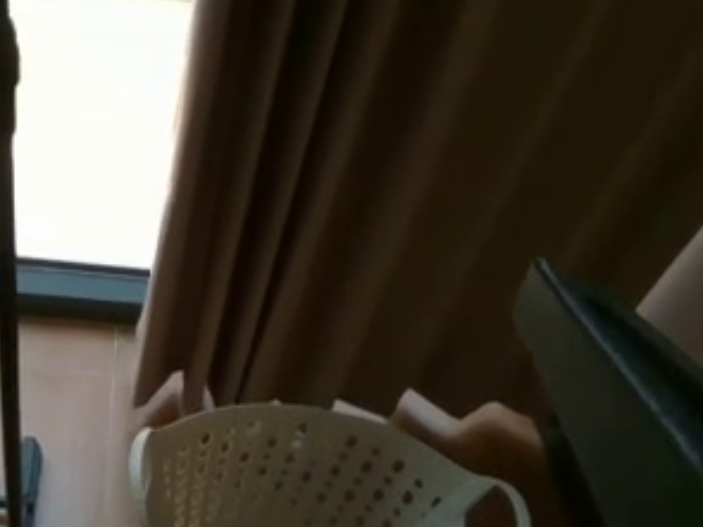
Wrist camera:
[request] Checking: how far is the point at [358, 265] from my camera right now (m)?
[reply] 1.30m.
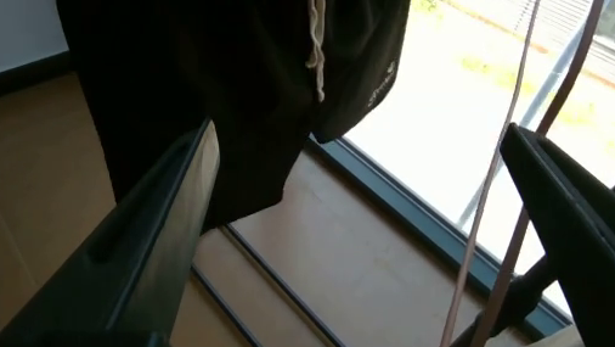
[request] Checking: how far is the point at [12, 195] from my camera right now (m)?
[reply] 1.40m.
